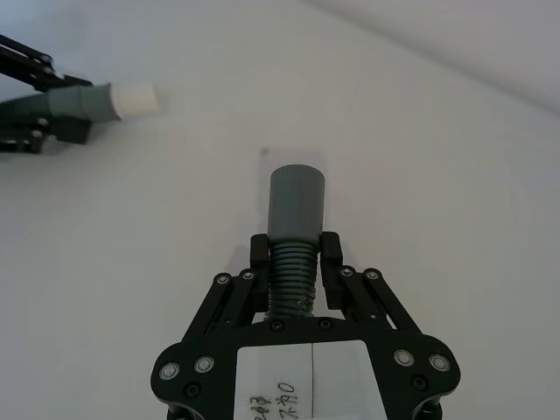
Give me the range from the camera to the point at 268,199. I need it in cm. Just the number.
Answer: 18.8
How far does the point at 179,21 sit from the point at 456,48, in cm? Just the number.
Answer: 19.1
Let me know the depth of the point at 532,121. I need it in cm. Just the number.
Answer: 20.5
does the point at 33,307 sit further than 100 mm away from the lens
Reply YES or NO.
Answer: YES
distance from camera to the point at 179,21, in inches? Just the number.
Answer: 9.5
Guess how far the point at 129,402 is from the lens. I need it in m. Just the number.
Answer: 0.153
